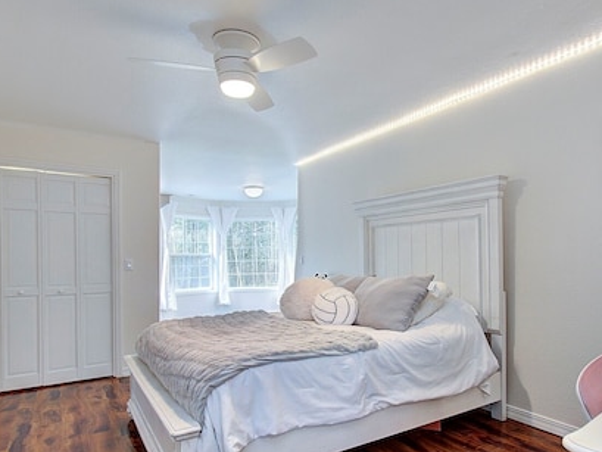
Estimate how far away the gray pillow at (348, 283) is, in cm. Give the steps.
Edge pixels: (329, 278), (365, 280)
Real size ≈ 29.8 cm
Apparent size = sqrt((365 - 329)^2 + (280 - 278)^2) = 36 px
Focal length ≈ 410 px
Distance from the camera = focal length * real size / apparent size = 410 * 29.8 / 36 = 339.4 cm
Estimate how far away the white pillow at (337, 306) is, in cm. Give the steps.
Edge pixels: (311, 306), (358, 306)
Real size ≈ 34.2 cm
Apparent size = 358 - 311 = 47 px
Distance from the camera = focal length * real size / apparent size = 410 * 34.2 / 47 = 298.3 cm
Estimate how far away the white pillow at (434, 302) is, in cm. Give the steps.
Edge pixels: (436, 280), (414, 325)
Real size ≈ 36.7 cm
Apparent size = sqrt((436 - 414)^2 + (325 - 280)^2) = 50 px
Distance from the camera = focal length * real size / apparent size = 410 * 36.7 / 50 = 300.9 cm
